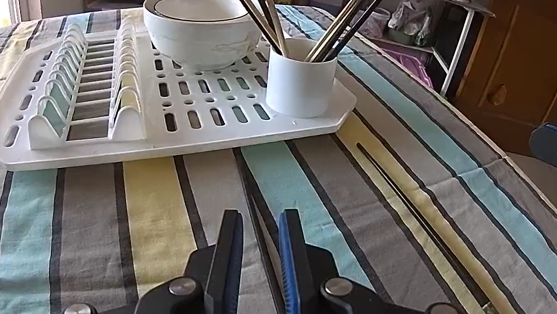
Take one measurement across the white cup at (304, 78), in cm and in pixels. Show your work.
True size ≈ 6.4 cm
Opposite edges: (268, 75), (333, 81)
Size in pixels = √((333 − 268)² + (81 − 75)²) = 65 px
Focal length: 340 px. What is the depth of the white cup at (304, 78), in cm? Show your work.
Distance from the camera = focal length × true size / size in pixels = 340 × 6.4 / 65 = 33.5 cm
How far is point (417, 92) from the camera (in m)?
0.454
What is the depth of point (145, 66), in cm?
40.2
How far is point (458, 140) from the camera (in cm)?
36.7
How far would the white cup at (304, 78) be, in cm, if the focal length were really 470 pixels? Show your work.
Distance from the camera = focal length × true size / size in pixels = 470 × 6.4 / 65 = 46.3 cm
